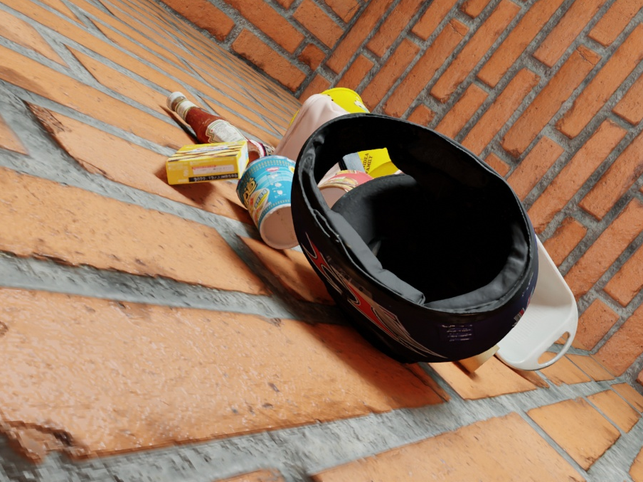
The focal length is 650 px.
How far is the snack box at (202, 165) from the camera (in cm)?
84.3
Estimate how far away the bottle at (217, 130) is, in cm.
108.0
